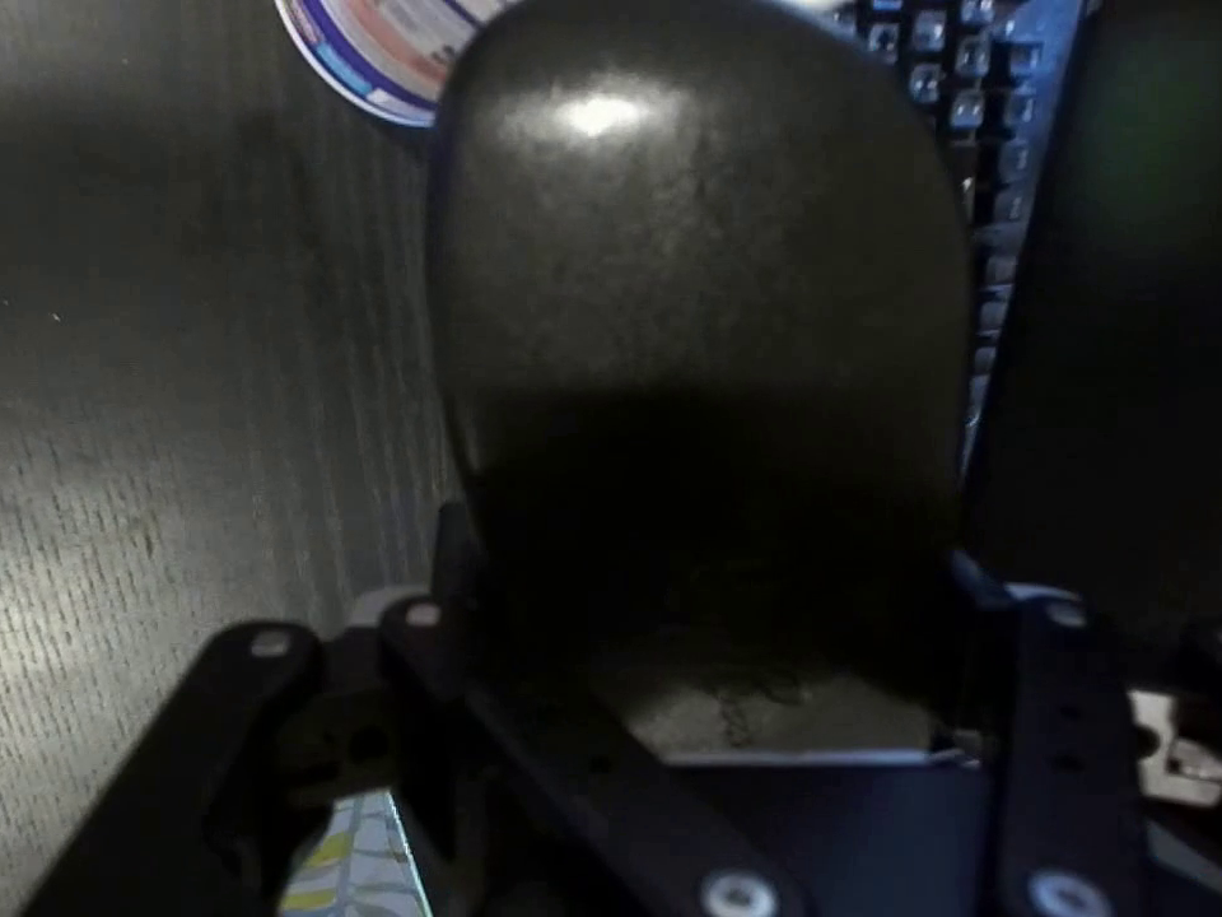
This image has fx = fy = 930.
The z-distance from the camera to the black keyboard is 37.6 centimetres.
